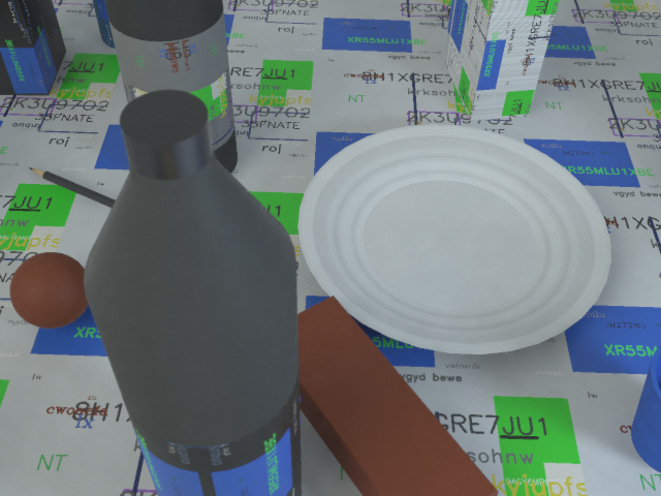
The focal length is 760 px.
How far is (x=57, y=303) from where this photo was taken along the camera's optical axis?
0.543 meters

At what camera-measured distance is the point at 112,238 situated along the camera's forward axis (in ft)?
0.947

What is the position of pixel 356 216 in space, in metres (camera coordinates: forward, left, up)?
(0.653, -0.023, 0.027)

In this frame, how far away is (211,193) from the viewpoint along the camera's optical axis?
0.276 metres

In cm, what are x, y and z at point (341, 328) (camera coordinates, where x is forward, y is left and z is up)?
(54.2, -0.8, -5.7)

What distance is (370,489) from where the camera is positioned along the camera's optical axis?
0.474 m

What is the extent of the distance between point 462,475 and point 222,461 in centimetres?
17.6

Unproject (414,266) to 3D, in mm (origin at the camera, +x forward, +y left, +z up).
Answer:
(621, -69, -15)

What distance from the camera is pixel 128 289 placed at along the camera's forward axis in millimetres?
287

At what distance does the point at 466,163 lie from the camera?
27.36 inches

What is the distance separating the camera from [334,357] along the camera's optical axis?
1.726ft

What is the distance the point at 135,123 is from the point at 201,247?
50 mm

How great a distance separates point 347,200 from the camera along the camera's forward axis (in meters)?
0.659

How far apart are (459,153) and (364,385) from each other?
0.907 feet

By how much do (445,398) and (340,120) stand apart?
318 millimetres

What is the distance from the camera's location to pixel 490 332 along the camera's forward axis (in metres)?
0.566
